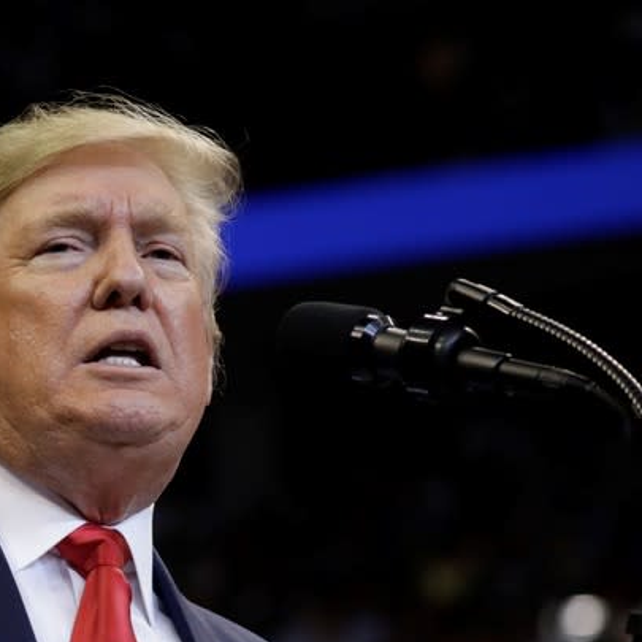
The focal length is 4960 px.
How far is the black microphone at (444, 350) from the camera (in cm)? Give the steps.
Edges: (278, 342), (592, 379)
Physical size across the view ≈ 19.2 cm
Apparent size = √((592 − 278)² + (379 − 342)²) = 316 px
Distance = focal length × physical size / apparent size = 4960 × 19.2 / 316 = 301.4 cm
